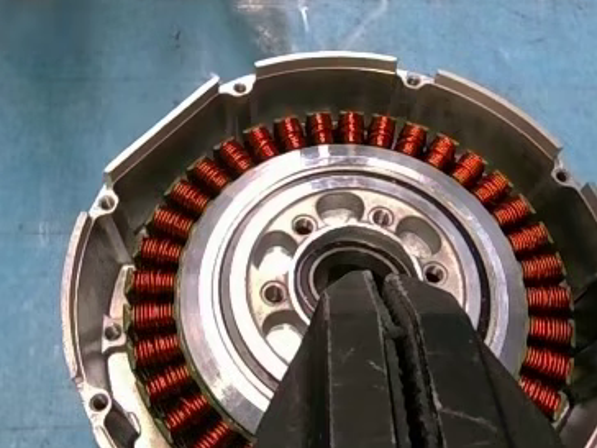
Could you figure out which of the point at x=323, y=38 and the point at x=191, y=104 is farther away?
the point at x=323, y=38
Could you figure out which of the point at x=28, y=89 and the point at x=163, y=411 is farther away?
the point at x=28, y=89
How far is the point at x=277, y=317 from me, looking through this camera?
10.9 centimeters
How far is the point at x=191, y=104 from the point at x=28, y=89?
6.6 centimeters
